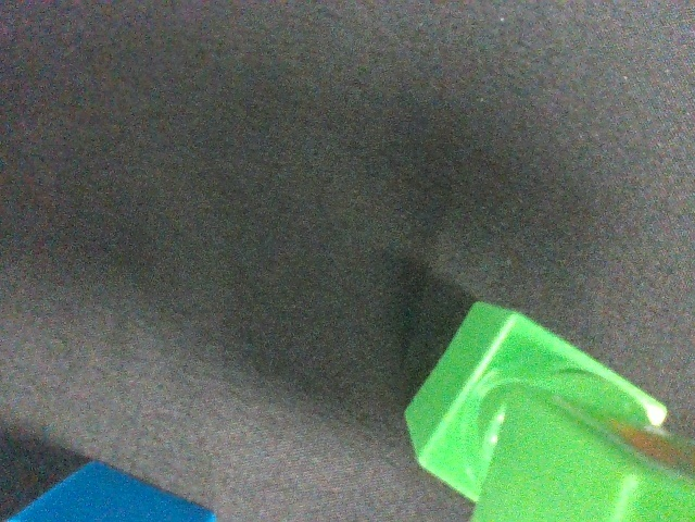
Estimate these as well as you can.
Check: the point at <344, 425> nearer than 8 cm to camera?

no

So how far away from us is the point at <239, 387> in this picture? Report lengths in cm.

15.0 cm

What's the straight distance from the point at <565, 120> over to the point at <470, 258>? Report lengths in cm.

3.7 cm

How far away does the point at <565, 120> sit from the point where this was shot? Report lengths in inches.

5.8 in

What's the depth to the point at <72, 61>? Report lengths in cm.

15.0 cm

